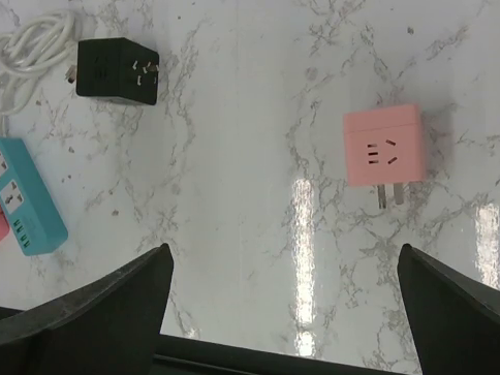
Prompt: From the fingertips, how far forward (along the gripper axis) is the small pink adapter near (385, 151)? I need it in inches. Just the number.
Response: 5.8

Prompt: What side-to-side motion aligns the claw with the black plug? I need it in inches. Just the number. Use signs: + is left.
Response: +6.6

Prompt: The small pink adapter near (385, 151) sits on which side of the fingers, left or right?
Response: right

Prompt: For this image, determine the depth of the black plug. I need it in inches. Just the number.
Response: 15.8

